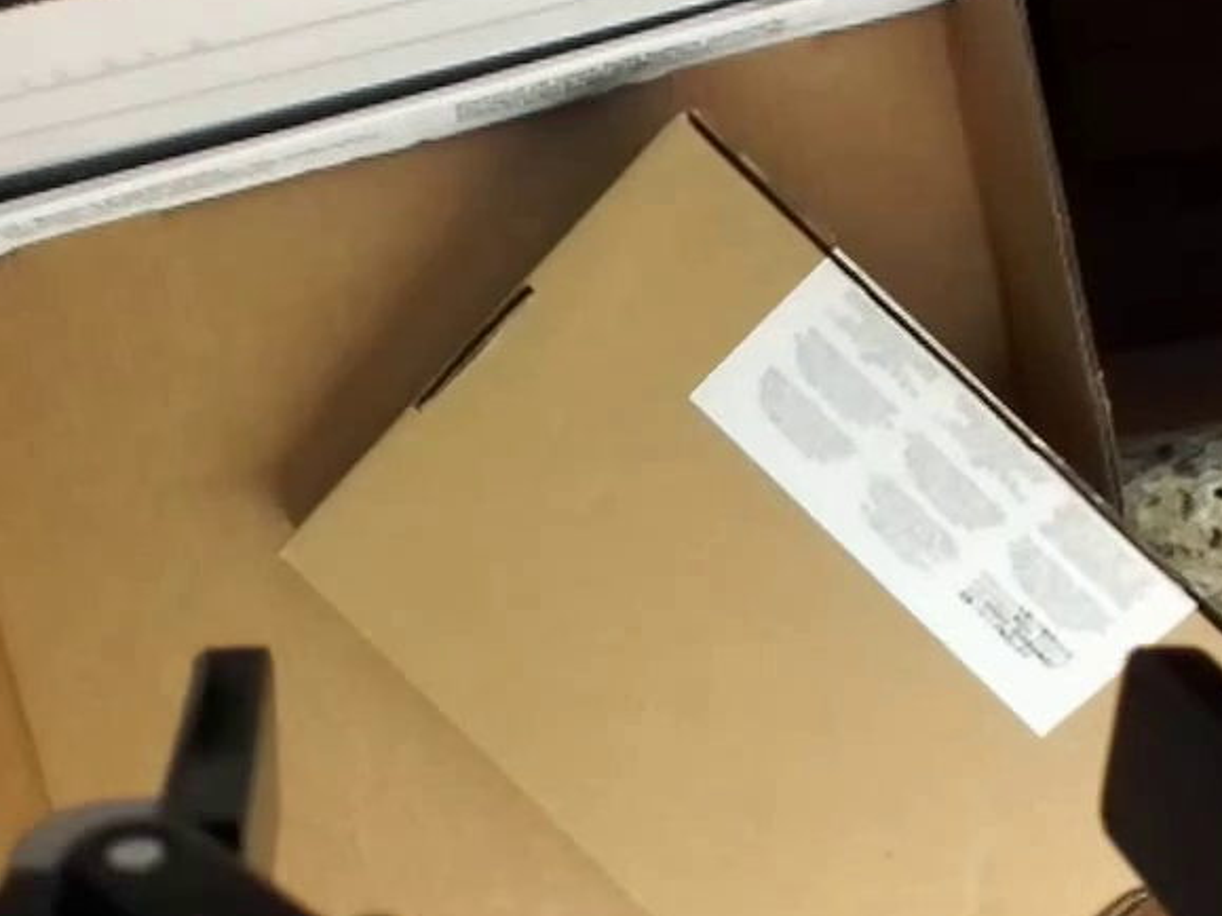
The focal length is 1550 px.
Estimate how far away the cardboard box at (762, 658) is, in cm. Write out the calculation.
Physical span ≈ 16.2 cm
Opposite edges: (580, 847), (1003, 410)
Span in the image = √((1003 - 580)² + (847 - 410)²) = 608 px
Distance = focal length · physical span / span in the image = 1550 · 16.2 / 608 = 41.3 cm
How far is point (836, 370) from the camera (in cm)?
39.6
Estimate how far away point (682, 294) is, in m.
0.401
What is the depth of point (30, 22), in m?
0.283
